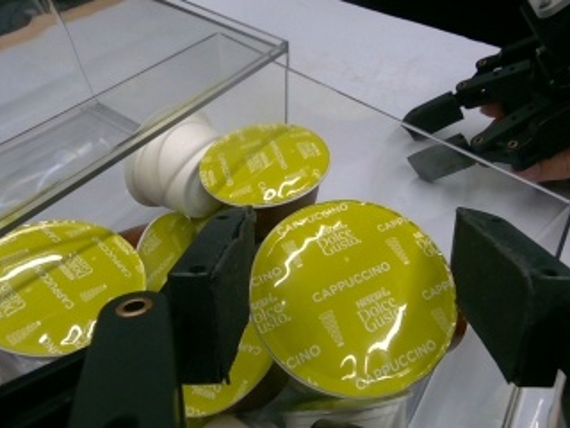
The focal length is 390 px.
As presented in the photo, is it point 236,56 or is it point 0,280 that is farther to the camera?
point 236,56

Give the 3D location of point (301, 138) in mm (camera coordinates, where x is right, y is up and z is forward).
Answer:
(8, 33, 169)

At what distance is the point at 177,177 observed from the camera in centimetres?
16.9

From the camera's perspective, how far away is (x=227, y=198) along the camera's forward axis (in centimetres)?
14.7

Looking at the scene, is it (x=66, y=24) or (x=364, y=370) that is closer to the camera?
(x=364, y=370)

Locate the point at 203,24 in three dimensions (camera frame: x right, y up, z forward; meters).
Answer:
(-0.038, 0.089, 0.185)

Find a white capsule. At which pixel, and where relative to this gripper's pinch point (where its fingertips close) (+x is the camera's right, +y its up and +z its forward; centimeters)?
(171,164), offset (-6.6, 2.8, 5.7)

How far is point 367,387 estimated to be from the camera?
72mm

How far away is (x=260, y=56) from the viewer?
0.16m

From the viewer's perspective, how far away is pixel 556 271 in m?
0.07

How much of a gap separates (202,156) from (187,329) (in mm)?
109

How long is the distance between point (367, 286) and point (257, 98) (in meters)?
0.13

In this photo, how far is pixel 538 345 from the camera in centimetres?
6.6

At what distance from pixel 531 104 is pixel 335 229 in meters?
0.20

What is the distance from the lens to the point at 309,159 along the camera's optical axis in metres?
0.16

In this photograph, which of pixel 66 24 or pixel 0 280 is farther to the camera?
pixel 66 24

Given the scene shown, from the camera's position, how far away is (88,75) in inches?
11.77

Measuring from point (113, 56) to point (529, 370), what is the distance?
28.2 centimetres
